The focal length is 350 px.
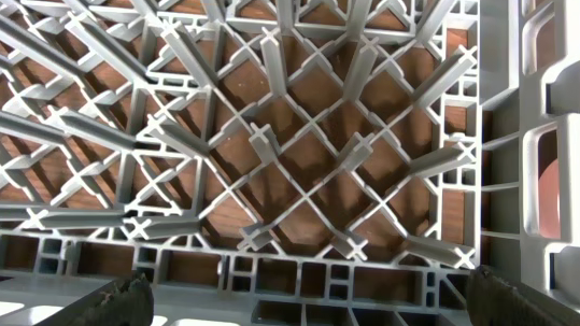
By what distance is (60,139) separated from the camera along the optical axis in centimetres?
26.4

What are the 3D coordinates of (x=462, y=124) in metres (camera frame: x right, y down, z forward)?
(0.134, -0.030, 0.264)

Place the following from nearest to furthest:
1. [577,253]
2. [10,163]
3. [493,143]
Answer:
[577,253], [493,143], [10,163]

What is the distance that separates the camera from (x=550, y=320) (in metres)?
0.063

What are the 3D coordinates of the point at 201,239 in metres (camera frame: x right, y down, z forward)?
(-0.062, 0.054, 0.251)

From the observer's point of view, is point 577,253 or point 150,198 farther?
point 150,198

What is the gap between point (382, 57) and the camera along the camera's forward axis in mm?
264

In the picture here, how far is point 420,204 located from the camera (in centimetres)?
26.0

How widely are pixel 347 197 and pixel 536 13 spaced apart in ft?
0.554

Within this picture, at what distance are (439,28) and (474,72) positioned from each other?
0.045 meters

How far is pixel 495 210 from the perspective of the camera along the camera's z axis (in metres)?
0.243

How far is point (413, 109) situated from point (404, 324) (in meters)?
0.151

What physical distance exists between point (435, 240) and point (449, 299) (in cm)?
7.0

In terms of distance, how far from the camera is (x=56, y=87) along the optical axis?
27.5cm

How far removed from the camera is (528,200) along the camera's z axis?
0.649 feet

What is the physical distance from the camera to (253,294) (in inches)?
9.60

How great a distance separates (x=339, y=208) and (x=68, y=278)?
0.197m

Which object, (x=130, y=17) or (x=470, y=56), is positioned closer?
(x=470, y=56)

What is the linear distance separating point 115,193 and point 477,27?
1.004 ft

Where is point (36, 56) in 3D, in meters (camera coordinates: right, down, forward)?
(-0.169, -0.071, 0.238)

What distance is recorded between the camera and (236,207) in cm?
26.3

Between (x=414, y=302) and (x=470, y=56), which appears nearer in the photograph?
(x=470, y=56)

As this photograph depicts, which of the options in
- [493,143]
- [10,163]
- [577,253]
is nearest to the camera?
[577,253]
